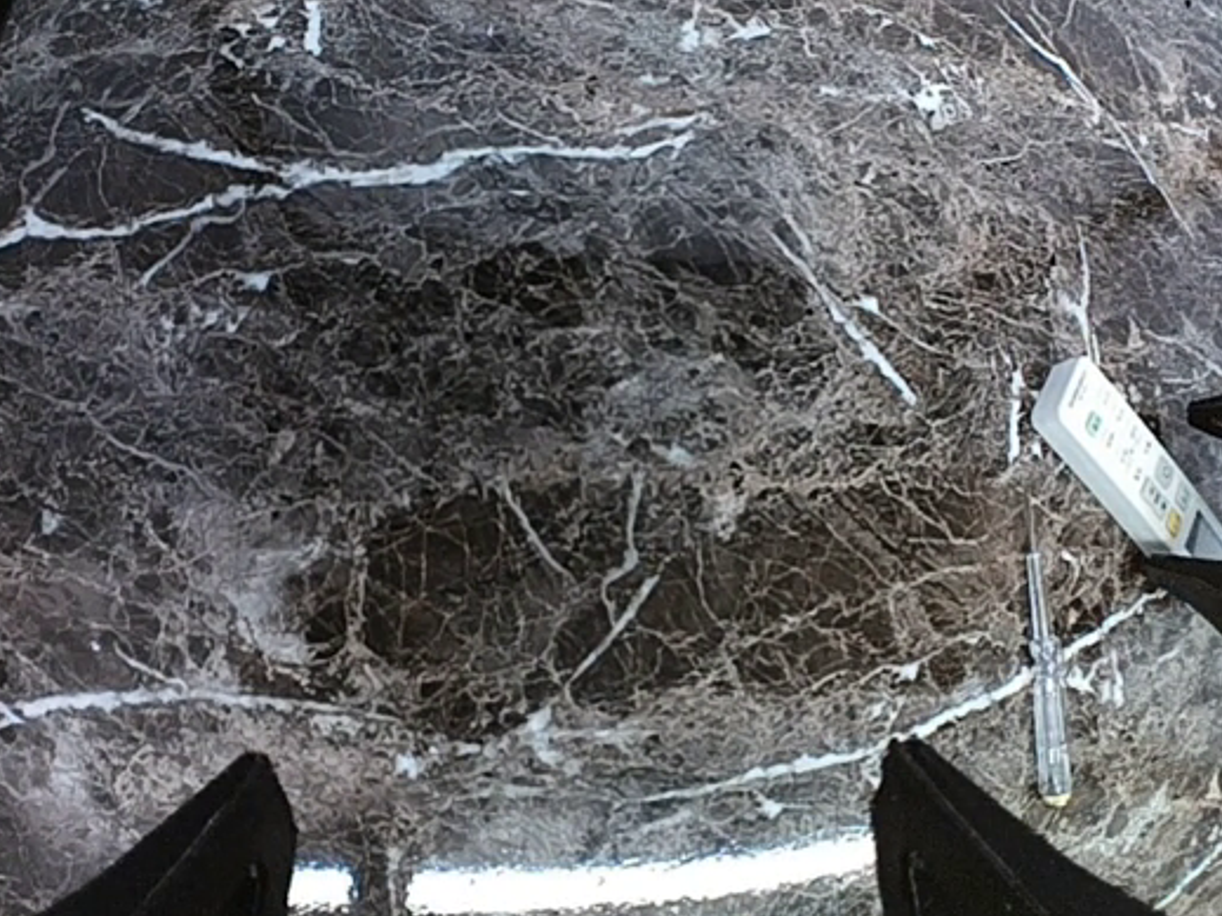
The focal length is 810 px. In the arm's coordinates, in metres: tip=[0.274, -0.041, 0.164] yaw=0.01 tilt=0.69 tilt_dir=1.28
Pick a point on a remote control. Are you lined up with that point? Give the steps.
Remote control: pixel (1128, 481)
Where the gripper would land, going straight down: (465, 658)
Offset right in the picture ≈ 0.269 m
Offset up in the picture ≈ 0.047 m
Picture right, in the arm's axes = (cos(yaw), sin(yaw)) = (cos(0.01), sin(0.01)) = (1.000, 0.010)
Picture up, in the arm's axes = (-sin(yaw), cos(yaw)) = (-0.010, 1.000)
Move = offset right * picture right + offset up * picture up = 0.269 * (1.000, 0.010) + 0.047 * (-0.010, 1.000) = (0.269, 0.050) m
Target = tip + move = (0.274, -0.041) + (0.269, 0.050) = (0.543, 0.009) m
Length of the move = sqrt(0.269^2 + 0.050^2) = 0.274 m
Lined up (within 0.02 m)? 0.274 >= 0.02, so no
